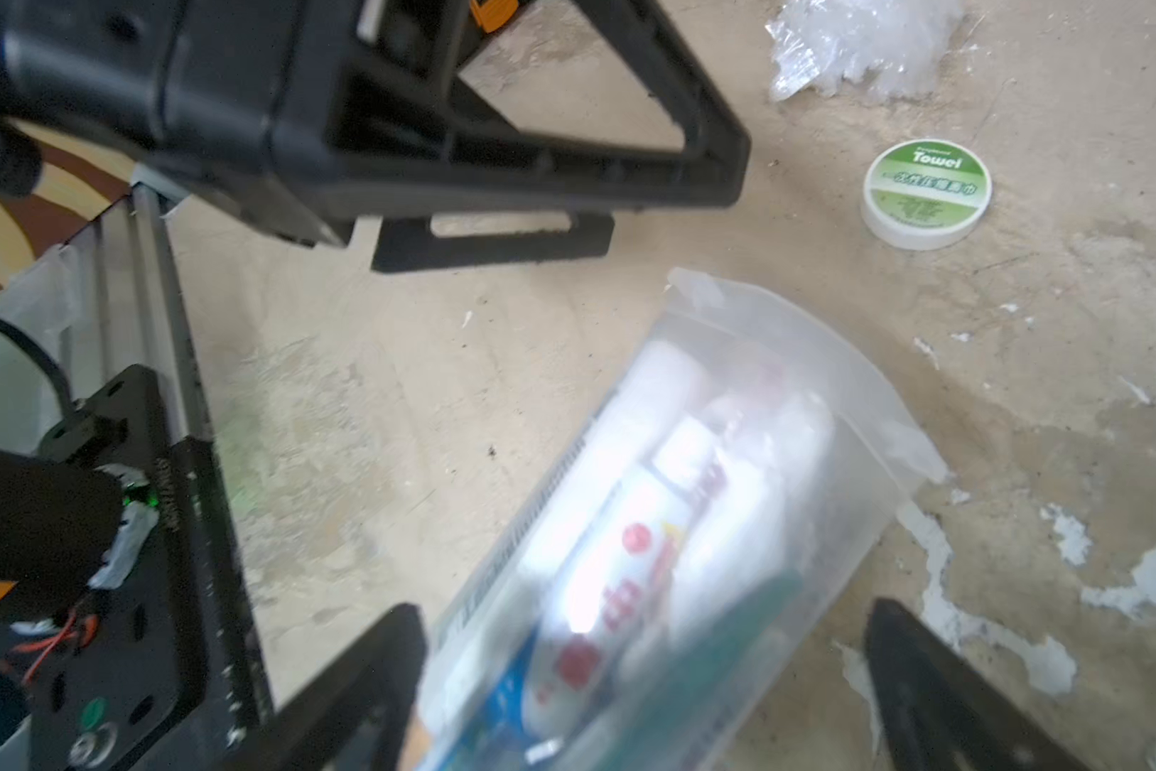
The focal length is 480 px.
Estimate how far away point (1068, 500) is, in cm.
14.6
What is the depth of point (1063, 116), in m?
0.200
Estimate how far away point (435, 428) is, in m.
0.221
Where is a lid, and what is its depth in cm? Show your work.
Location: (926, 185)
Edge pixels: (926, 139), (926, 249)
Apparent size = 249 - 139 = 110 px
True size ≈ 4.7 cm
Distance = focal length × true size / apparent size = 480 × 4.7 / 110 = 20.5 cm
